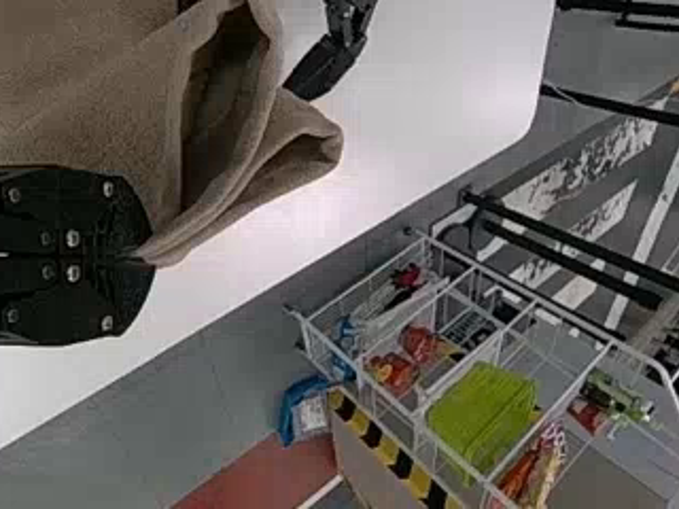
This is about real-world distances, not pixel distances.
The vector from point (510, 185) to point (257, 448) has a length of 1964 millimeters.
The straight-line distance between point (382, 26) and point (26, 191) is 447 millimeters.
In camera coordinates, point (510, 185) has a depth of 2674 millimeters.
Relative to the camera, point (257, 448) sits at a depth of 2230 millimeters.
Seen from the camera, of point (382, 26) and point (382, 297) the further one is point (382, 297).
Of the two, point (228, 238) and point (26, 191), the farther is point (228, 238).
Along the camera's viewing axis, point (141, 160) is 205 millimeters out.
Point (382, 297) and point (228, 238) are 1600 millimeters apart.
